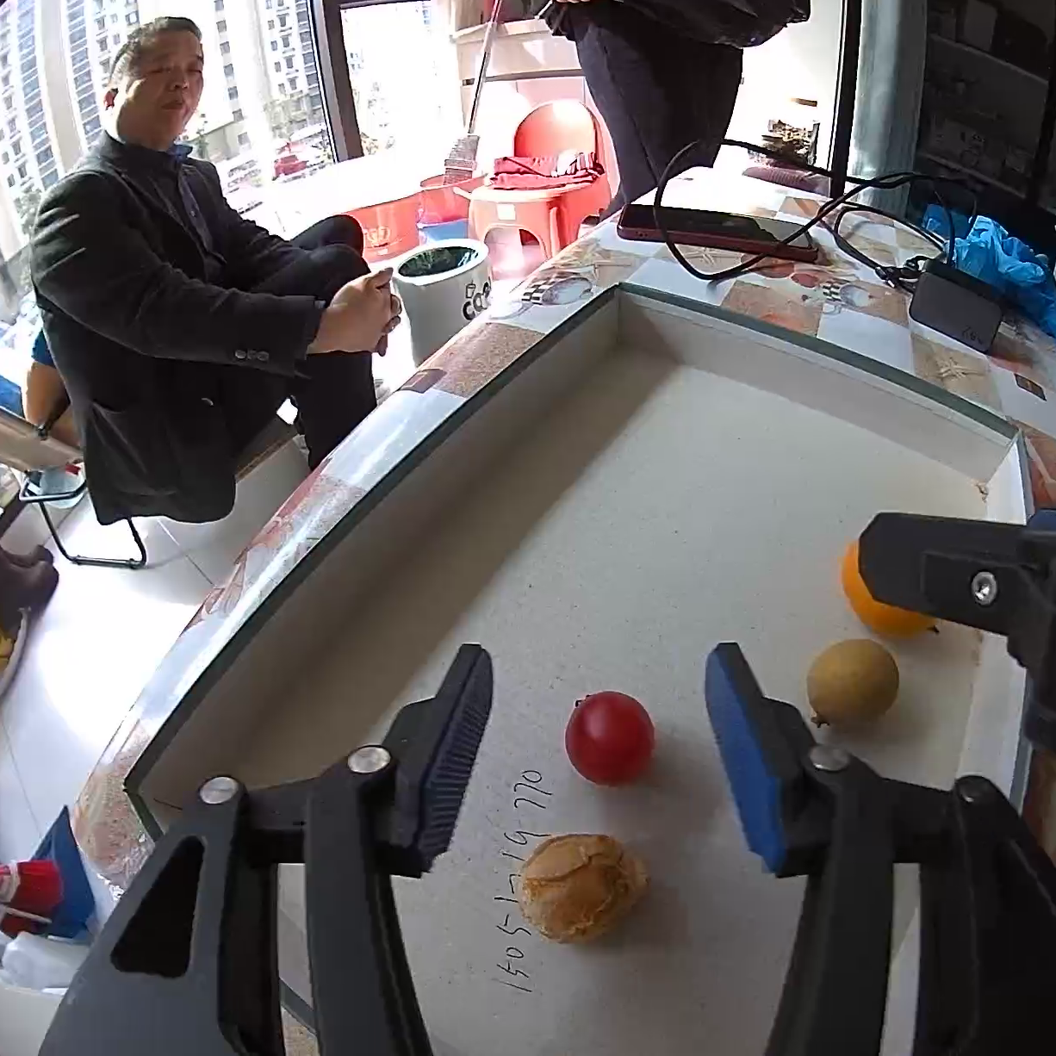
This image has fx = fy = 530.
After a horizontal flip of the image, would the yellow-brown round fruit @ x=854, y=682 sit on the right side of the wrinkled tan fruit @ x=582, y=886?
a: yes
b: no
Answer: b: no
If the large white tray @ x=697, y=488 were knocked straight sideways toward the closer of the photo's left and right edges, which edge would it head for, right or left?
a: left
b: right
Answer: b: right
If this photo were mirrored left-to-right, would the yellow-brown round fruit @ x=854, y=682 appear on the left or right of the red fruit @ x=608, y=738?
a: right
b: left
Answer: b: left
